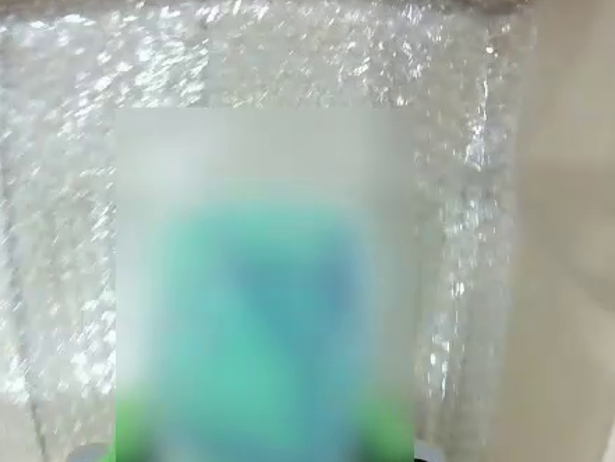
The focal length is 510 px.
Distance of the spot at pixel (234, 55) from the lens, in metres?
approximately 0.19m

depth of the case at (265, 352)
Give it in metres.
approximately 0.11m

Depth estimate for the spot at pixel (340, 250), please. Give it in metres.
approximately 0.11m

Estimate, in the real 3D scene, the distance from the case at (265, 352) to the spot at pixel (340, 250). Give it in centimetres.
approximately 3cm

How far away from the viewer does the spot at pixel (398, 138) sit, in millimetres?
approximately 195mm

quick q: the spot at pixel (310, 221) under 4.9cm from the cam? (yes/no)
no

